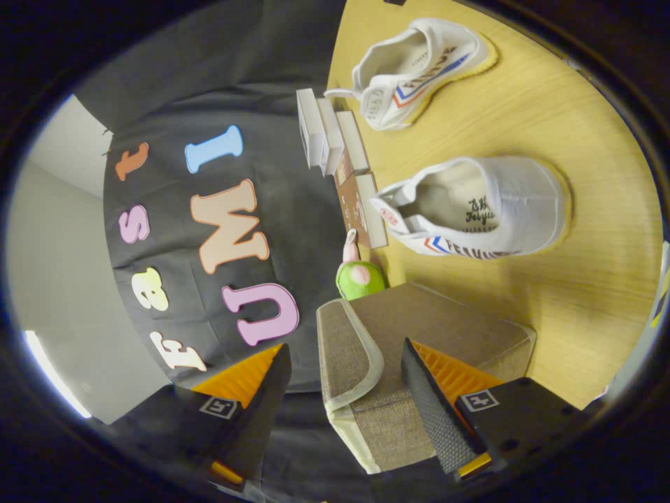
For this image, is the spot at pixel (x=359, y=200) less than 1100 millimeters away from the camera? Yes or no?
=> Yes.
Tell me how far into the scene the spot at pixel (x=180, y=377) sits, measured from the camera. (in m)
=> 0.954 meters.
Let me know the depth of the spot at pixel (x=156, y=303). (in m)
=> 0.895 meters.
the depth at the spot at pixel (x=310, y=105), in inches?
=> 17.0 inches.
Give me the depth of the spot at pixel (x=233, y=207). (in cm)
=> 88.4 centimeters.
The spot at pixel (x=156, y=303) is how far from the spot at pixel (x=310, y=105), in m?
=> 1.206 meters.
